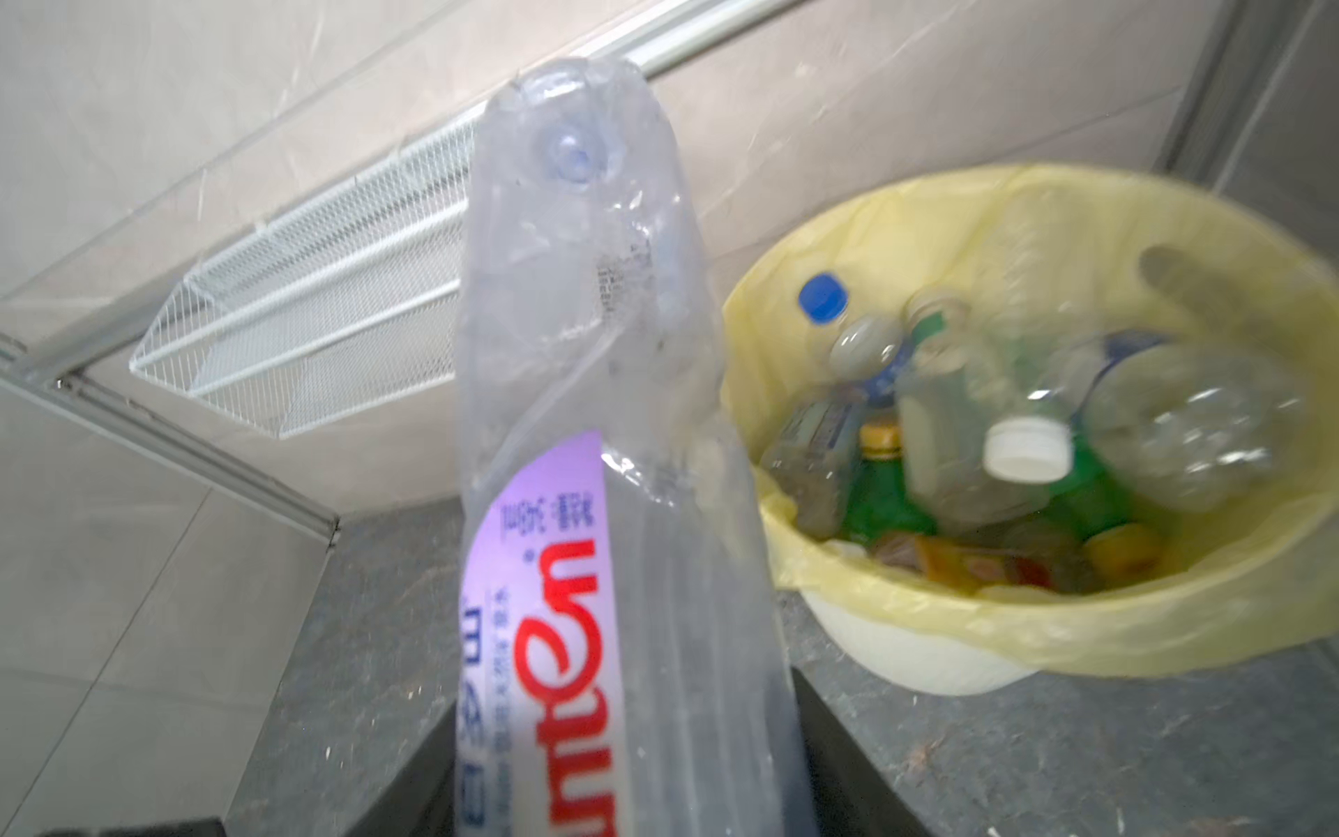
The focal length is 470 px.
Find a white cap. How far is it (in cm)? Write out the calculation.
Location: (1029, 446)
Edges: (1028, 416), (1028, 483)
Size in the image = 483 - 416 = 67 px
True size: about 3.2 cm
Distance = focal length * true size / size in the image = 470 * 3.2 / 67 = 22.4 cm
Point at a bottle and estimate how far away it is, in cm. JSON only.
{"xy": [881, 510], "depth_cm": 32.4}
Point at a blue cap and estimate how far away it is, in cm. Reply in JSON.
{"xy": [820, 294], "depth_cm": 33.7}
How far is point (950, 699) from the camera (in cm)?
39.1
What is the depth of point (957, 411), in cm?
28.9
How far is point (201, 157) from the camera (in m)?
0.40
